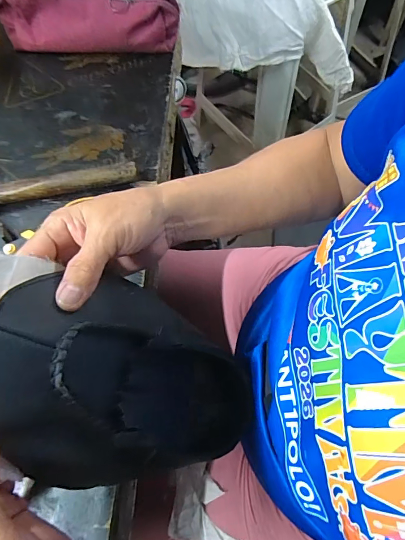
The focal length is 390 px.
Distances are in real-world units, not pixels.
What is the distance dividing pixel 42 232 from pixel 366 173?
0.259m

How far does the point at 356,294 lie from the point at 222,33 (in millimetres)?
886

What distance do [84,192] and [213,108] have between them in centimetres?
103.7

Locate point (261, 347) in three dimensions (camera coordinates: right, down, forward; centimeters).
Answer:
(6.4, 7.9, 38.1)

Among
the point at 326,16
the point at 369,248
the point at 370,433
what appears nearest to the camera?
the point at 370,433

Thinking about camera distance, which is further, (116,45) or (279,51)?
(279,51)

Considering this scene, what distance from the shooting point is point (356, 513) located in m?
0.210

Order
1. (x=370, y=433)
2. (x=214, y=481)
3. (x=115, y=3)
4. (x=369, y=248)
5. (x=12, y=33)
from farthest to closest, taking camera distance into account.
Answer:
(x=12, y=33) → (x=115, y=3) → (x=214, y=481) → (x=369, y=248) → (x=370, y=433)

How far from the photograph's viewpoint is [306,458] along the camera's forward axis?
0.829ft

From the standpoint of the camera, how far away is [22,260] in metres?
0.264

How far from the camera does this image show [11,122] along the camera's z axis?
521mm

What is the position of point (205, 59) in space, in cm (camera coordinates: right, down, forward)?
(1.9, -52.9, 99.7)

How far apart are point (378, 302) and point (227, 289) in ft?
1.008

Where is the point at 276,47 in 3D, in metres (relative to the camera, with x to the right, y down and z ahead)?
(0.183, -0.513, 0.901)

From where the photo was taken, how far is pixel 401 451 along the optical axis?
0.189 m

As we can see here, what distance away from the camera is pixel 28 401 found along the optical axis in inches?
9.06

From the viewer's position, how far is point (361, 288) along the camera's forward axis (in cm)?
23.1

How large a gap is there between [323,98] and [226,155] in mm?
386

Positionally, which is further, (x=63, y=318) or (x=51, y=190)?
(x=51, y=190)

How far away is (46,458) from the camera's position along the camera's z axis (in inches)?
10.12

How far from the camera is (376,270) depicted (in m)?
0.225

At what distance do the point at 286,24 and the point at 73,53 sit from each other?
1.771ft

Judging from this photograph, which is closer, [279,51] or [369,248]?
[369,248]
